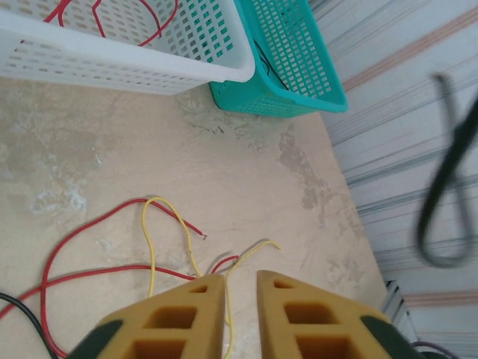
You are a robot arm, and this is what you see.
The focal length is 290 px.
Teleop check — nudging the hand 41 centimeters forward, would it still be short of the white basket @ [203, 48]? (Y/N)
N
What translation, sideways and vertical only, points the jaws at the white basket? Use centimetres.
4.1 to the left / 5.9 up
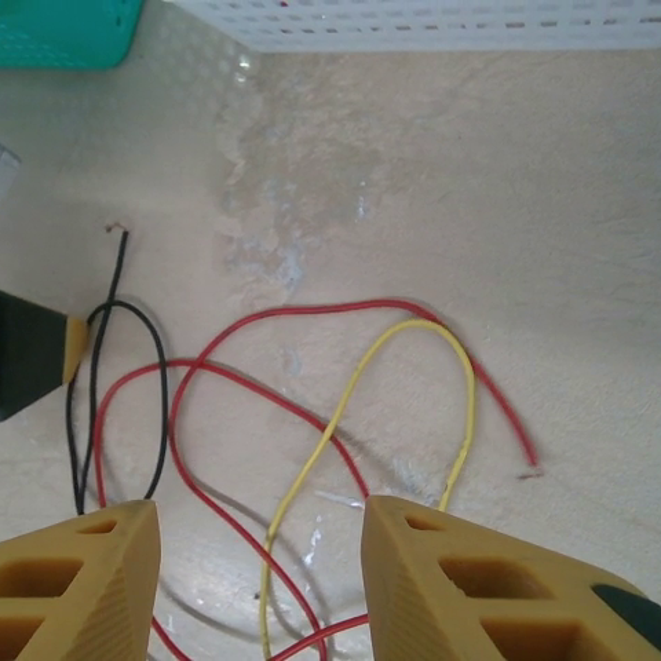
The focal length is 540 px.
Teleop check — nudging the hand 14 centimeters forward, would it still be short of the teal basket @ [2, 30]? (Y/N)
Y
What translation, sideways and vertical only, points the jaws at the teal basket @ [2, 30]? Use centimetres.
13.2 to the left / 8.4 up
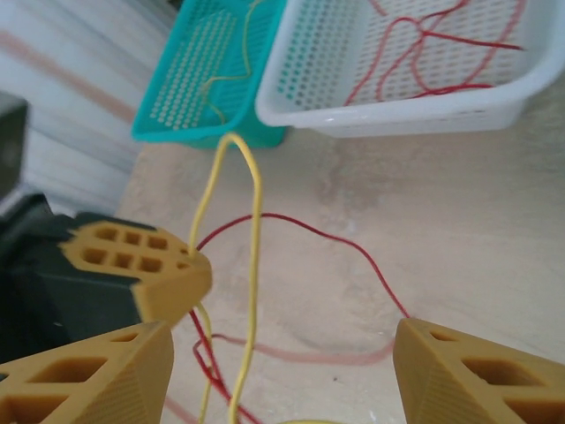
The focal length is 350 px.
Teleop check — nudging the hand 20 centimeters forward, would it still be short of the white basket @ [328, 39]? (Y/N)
Y
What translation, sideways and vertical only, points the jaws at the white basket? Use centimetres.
5.4 to the right / 6.8 up
